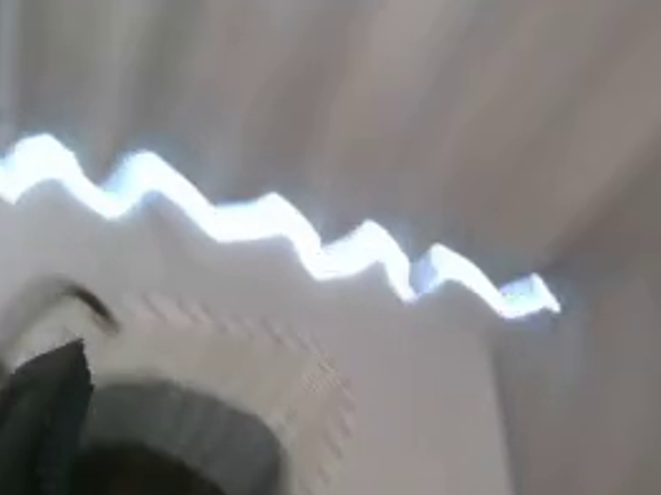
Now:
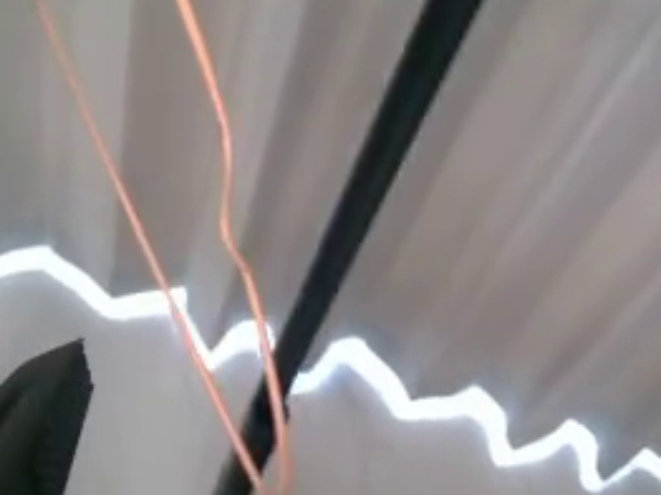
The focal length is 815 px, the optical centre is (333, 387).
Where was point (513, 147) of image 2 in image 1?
out of view
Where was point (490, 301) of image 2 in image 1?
[282, 101]
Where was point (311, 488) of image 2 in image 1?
[124, 302]
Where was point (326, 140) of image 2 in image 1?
out of view
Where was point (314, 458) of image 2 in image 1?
[125, 273]
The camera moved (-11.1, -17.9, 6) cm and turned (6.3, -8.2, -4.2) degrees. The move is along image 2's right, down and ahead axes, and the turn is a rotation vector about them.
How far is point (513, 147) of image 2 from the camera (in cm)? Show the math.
In image 1: out of view, so can't triangulate
Depth by eye ≈ 106.0 cm
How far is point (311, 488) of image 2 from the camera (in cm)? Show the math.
In image 1: (124, 302)
Lens distortion: small
Without the rotation = (124, 302) rotated by (-6.3, 8.2, 4.2) degrees = (249, 383)
Shift in y = 383 - 488 = -105 px
Pixels from centre = 383 - 387 = -4 px
Depth = (focal length * move down - pixels from centre * move ahead) / shift = (815 * (-17.9) - (-4) * 6) / (-105) = (-14588.5 - (-24)) / (-105) = -14564.5 / (-105) = 138.7 cm
